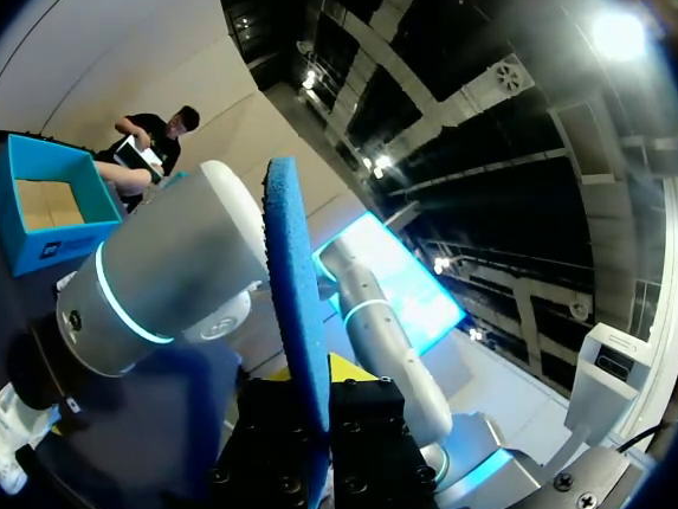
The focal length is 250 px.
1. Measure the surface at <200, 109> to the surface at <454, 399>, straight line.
4.00 m
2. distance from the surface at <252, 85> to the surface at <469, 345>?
3.62 m
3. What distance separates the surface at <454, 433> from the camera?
0.41 m
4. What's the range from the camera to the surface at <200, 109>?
1.95 m
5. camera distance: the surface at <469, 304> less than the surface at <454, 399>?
No
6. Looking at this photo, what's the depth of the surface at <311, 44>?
4.26 m
